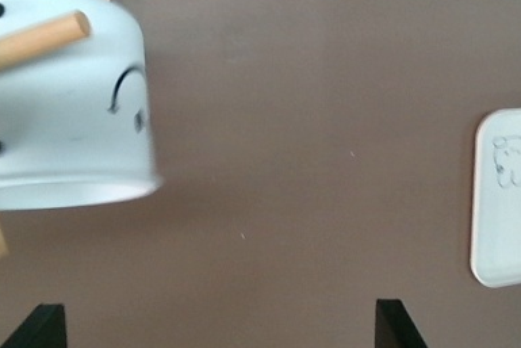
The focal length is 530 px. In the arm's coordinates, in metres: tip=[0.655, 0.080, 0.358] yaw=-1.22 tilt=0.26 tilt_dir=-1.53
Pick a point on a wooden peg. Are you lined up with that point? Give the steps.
Wooden peg: pixel (11, 46)
Going straight down, the gripper lands at: (156, 121)
Offset right in the image ~ -0.062 m
Offset up in the image ~ 0.083 m
Image right, in the arm's axes = (cos(yaw), sin(yaw)) = (cos(-1.22), sin(-1.22)) = (0.344, -0.939)
Image up, in the arm's axes = (-sin(yaw), cos(yaw)) = (0.939, 0.344)
Move = offset right * image right + offset up * image up = -0.062 * (0.344, -0.939) + 0.083 * (0.939, 0.344) = (0.057, 0.087) m
Goal = tip + move = (0.655, 0.080) + (0.057, 0.087) = (0.712, 0.167) m
Distance to move = sqrt(0.057**2 + 0.087**2) = 0.104 m
Lined up (within 0.02 m)? 0.104 >= 0.02, so no
